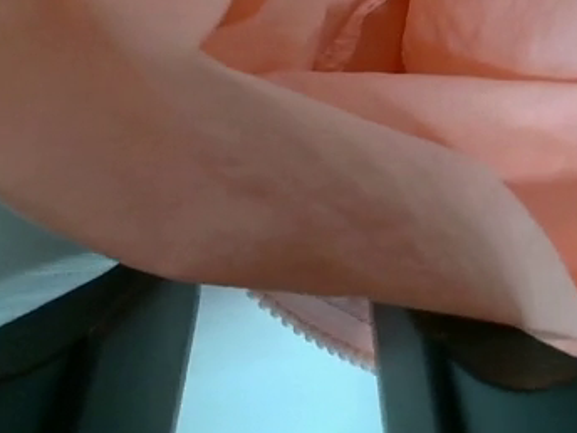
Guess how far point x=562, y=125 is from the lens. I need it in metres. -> Around 0.143 metres.
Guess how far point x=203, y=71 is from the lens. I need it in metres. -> Around 0.101 metres.
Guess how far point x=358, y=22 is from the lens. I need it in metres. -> Around 0.145 metres.
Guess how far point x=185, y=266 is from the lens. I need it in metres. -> Around 0.106 metres.
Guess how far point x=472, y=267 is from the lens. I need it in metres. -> Around 0.102 metres.
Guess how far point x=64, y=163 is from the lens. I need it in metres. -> Around 0.102 metres.
